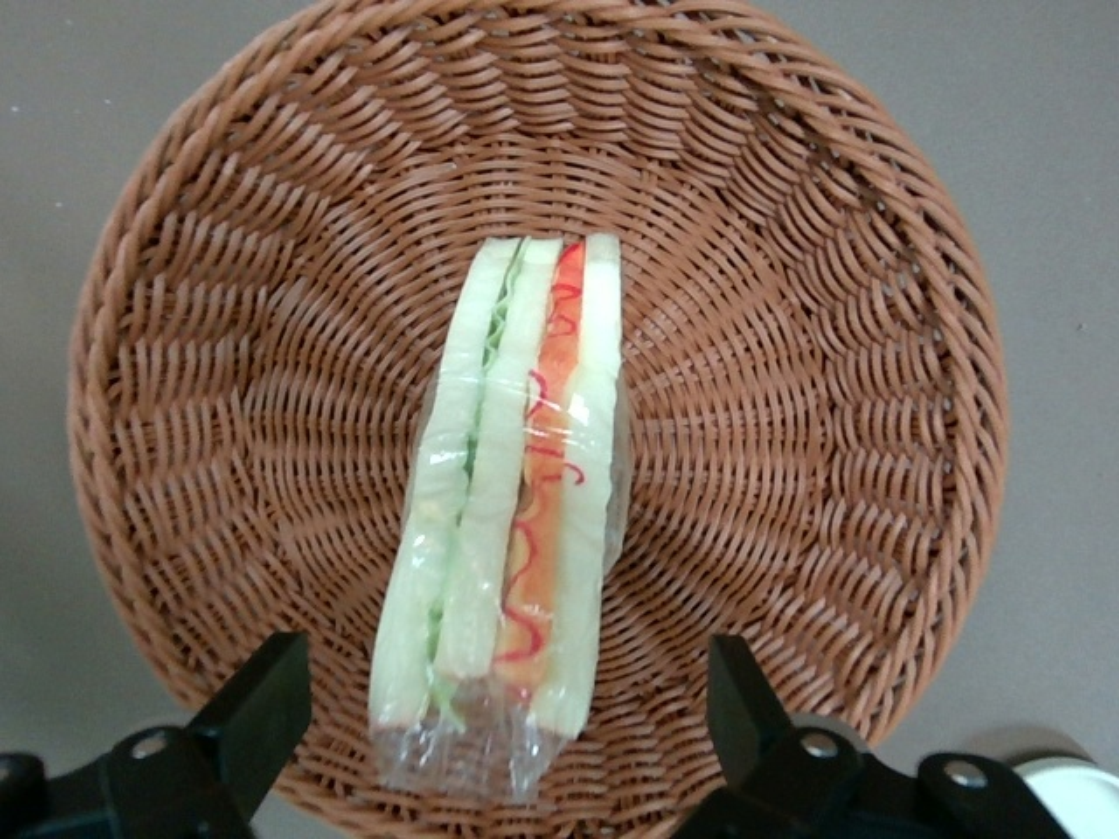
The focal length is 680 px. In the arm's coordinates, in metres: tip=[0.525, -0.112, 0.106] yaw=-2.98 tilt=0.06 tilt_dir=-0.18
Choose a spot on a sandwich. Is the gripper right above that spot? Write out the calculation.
Sandwich: at (518, 544)
Spot straight below the gripper: (514, 645)
Error right in the image: about 0.001 m
Error up in the image: about 0.025 m
Image right, in the arm's axes = (cos(yaw), sin(yaw)) = (cos(-2.98), sin(-2.98)) = (-0.987, -0.161)
Image up, in the arm's axes = (-sin(yaw), cos(yaw)) = (0.161, -0.987)
Move = error right * image right + error up * image up = 0.001 * (-0.987, -0.161) + 0.025 * (0.161, -0.987) = (0.003, -0.025) m
Goal = tip + move = (0.525, -0.112) + (0.003, -0.025) = (0.528, -0.137) m
Distance to move = sqrt(0.003^2 + (-0.025)^2) = 0.025 m
Lined up (within 0.02 m)? 0.025 >= 0.02, so no
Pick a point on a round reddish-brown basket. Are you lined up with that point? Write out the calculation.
Round reddish-brown basket: at (193, 402)
Spot straight below the gripper: (514, 645)
Error right in the image: about -0.125 m
Error up in the image: about 0.052 m
Image right, in the arm's axes = (cos(yaw), sin(yaw)) = (cos(-2.98), sin(-2.98)) = (-0.987, -0.161)
Image up, in the arm's axes = (-sin(yaw), cos(yaw)) = (0.161, -0.987)
Move = error right * image right + error up * image up = -0.125 * (-0.987, -0.161) + 0.052 * (0.161, -0.987) = (0.132, -0.031) m
Goal = tip + move = (0.525, -0.112) + (0.132, -0.031) = (0.657, -0.143) m
Distance to move = sqrt(0.132^2 + (-0.031)^2) = 0.136 m
Lined up (within 0.02 m)? 0.136 >= 0.02, so no
